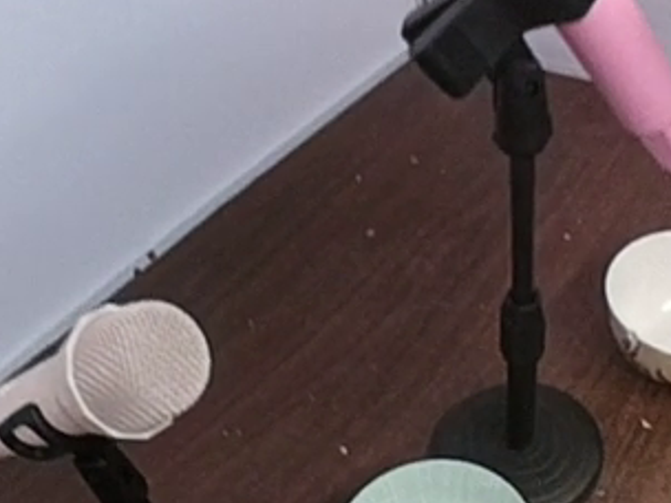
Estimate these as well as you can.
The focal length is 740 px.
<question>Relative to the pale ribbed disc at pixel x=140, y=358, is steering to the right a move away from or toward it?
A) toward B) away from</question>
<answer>B)</answer>
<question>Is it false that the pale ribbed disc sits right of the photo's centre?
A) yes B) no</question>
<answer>A)</answer>
